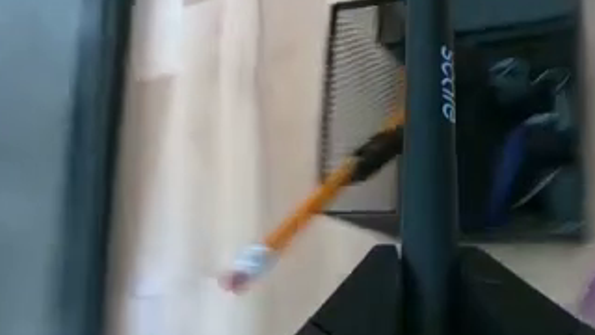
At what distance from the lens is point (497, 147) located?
29.5 centimetres

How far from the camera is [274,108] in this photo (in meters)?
0.419

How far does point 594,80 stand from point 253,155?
0.729ft

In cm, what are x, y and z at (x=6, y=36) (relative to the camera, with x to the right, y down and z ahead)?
(-97.2, -44.3, 215.6)

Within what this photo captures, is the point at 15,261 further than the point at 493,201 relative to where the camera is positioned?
Yes

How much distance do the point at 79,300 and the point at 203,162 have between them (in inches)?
5.28

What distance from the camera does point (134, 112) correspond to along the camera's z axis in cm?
49.2

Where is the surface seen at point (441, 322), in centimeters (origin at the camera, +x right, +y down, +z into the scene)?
(2.2, 2.4, 9.0)

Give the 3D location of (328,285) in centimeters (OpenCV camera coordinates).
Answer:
(1.9, 7.1, 36.3)

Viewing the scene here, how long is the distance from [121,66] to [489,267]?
46.3 centimetres

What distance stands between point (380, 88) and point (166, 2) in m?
0.282

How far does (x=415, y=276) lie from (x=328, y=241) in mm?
277

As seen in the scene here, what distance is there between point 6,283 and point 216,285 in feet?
5.442

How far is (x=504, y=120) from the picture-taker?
0.300 m

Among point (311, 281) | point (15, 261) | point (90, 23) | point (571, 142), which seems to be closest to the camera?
point (571, 142)

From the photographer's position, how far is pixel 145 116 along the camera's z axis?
1.590ft

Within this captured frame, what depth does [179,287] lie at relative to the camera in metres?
0.424

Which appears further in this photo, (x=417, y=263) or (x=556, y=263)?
(x=556, y=263)

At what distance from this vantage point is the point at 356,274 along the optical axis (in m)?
0.091

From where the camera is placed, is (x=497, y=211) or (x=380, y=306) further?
(x=497, y=211)

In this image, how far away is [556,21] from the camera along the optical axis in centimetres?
28.1

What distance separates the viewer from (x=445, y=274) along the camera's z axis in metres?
0.094

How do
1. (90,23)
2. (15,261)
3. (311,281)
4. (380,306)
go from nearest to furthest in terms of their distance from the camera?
1. (380,306)
2. (311,281)
3. (90,23)
4. (15,261)
